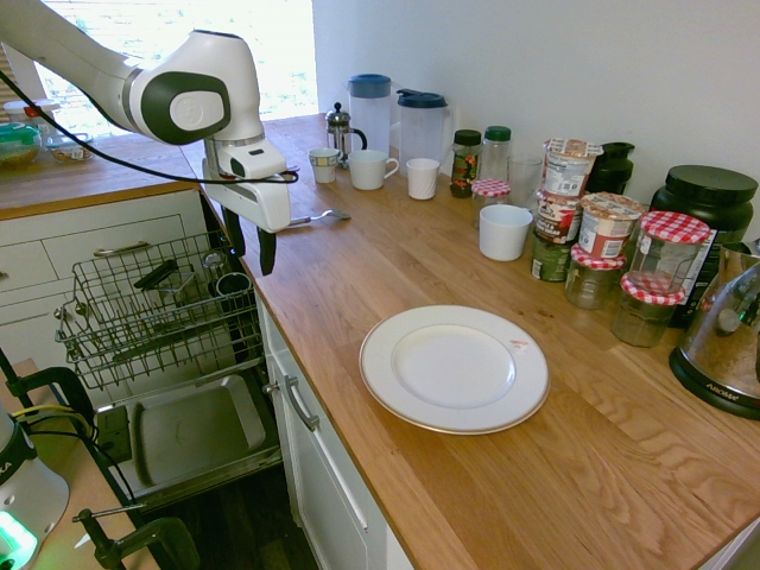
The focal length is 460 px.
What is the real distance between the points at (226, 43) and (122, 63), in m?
0.14
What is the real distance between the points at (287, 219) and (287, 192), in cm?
3.8
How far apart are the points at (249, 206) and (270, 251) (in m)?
0.08
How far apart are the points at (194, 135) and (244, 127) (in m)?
0.08
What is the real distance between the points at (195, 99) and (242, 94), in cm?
7.6
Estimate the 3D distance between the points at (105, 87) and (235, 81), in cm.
16.1
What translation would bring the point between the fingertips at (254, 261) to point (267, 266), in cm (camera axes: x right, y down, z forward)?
3.2, 1.0, -4.0
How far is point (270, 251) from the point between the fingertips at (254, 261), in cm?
7.0
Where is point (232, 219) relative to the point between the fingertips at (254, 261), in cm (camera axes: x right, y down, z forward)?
-3.3, -7.0, -1.8
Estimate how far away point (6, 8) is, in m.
0.42
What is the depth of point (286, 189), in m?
0.65
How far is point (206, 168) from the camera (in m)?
0.74
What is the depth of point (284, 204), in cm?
65.5
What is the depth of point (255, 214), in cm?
67.1
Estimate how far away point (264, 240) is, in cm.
70.2
